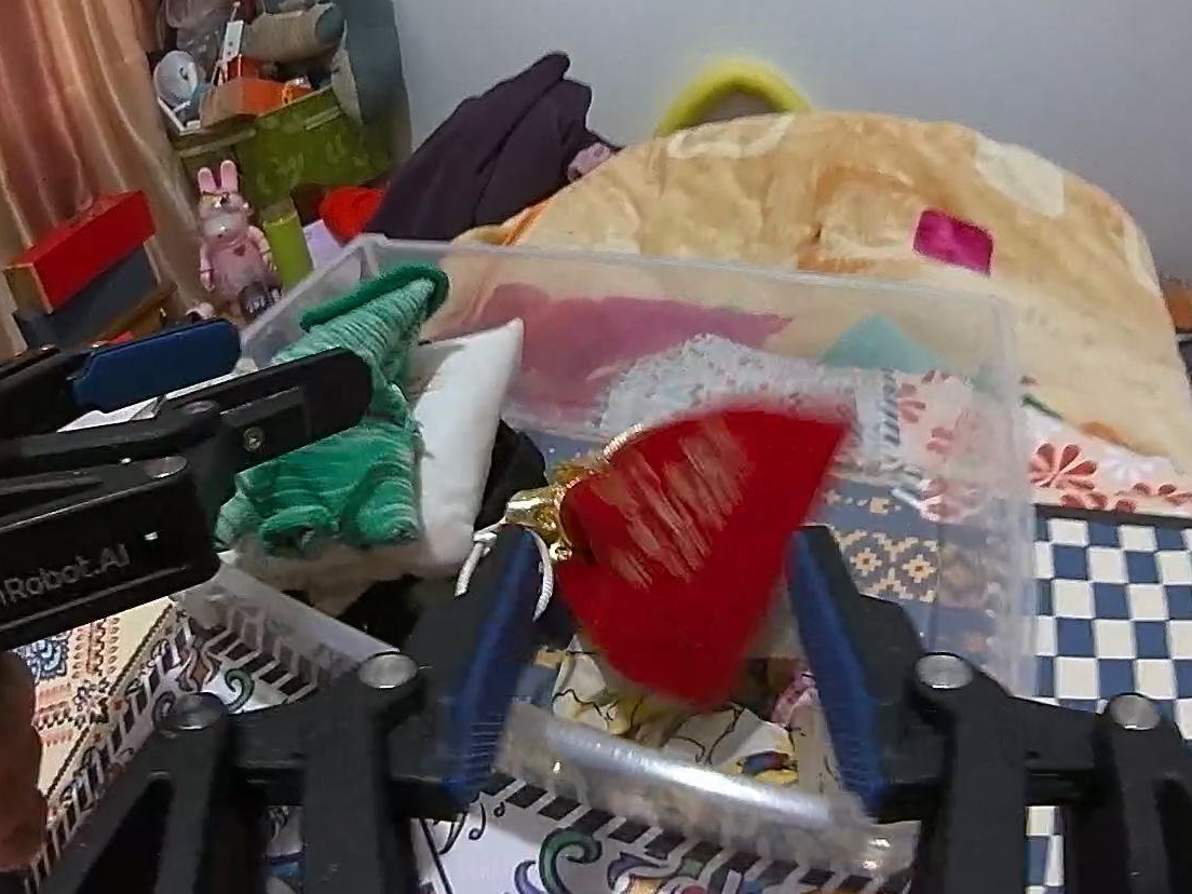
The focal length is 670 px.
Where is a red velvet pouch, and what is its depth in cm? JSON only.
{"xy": [690, 543], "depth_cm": 14.9}
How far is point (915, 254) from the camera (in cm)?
59.0
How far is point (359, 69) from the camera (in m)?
1.405
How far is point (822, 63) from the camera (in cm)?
130.3
